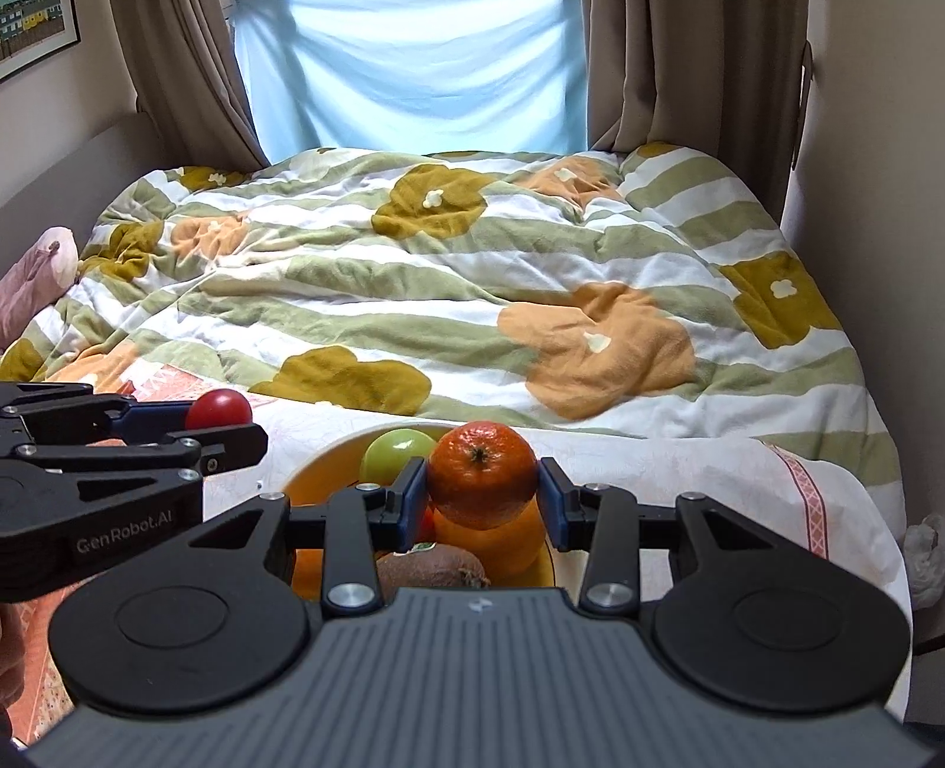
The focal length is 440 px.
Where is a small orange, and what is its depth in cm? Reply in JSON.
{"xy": [480, 468], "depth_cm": 12.5}
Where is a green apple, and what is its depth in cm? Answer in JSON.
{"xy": [388, 454], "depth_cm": 23.9}
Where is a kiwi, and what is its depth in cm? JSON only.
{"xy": [428, 563], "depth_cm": 17.3}
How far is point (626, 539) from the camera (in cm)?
7.4
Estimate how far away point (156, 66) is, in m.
0.93
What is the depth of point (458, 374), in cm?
58.4
